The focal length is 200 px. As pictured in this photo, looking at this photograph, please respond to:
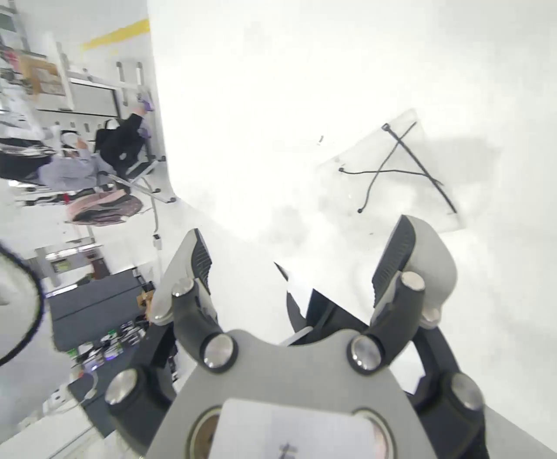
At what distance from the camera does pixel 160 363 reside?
0.229 feet

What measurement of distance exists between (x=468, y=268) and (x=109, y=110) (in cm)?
378.9

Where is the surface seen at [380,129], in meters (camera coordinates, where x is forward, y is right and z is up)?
(0.187, 0.082, 0.083)

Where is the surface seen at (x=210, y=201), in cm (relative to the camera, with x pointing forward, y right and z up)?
(43.1, -18.9, 3.0)

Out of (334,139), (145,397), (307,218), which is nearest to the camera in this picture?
(145,397)

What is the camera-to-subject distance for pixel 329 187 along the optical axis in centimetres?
23.9

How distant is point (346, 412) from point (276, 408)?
18 millimetres

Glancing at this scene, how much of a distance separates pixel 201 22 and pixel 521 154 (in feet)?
1.451

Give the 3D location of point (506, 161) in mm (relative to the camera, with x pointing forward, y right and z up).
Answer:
(141, 154, 39)

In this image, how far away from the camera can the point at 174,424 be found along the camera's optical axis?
0.048m

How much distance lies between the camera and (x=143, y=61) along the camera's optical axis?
1.888 metres

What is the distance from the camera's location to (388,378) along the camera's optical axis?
0.179ft

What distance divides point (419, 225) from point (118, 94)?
374.6 cm

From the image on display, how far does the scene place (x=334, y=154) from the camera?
22.3cm

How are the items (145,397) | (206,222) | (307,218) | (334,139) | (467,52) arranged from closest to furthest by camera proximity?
1. (145,397)
2. (467,52)
3. (334,139)
4. (307,218)
5. (206,222)

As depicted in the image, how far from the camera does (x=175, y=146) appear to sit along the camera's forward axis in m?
0.475

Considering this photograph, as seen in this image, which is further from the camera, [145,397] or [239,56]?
[239,56]

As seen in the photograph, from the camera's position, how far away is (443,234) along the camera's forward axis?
17.7cm

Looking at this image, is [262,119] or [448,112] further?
[262,119]

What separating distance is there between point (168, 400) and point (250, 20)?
0.362 meters

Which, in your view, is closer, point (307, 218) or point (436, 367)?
point (436, 367)

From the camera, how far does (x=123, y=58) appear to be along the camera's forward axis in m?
2.120

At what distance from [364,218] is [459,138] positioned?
106 mm
